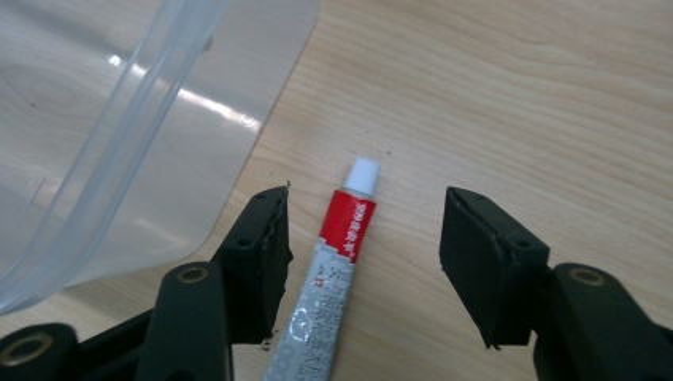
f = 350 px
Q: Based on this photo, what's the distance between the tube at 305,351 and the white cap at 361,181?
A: Roughly 8.2 cm.
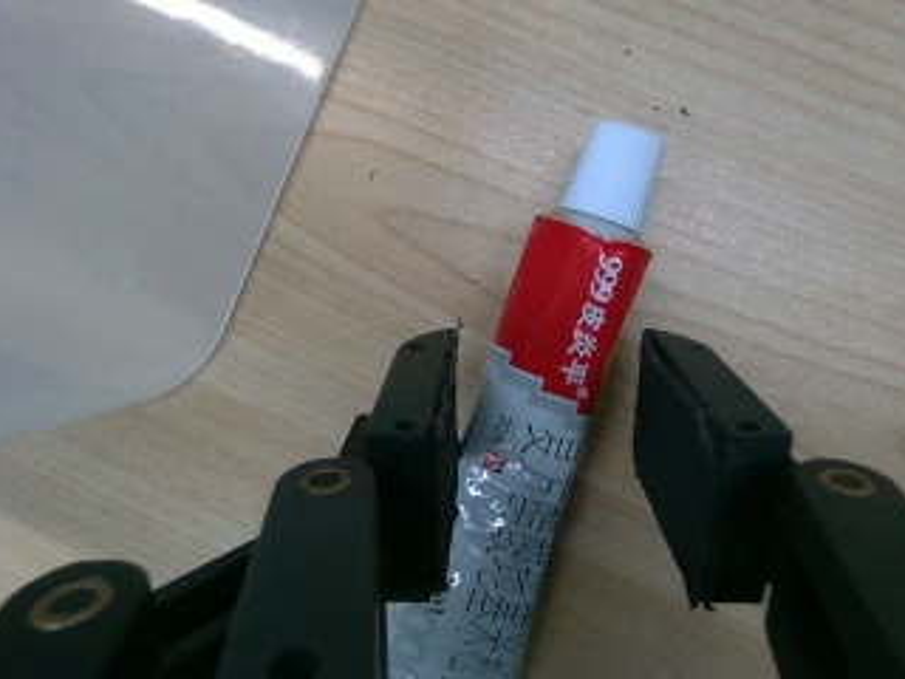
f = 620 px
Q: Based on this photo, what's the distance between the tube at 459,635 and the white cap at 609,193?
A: Roughly 7.8 cm.
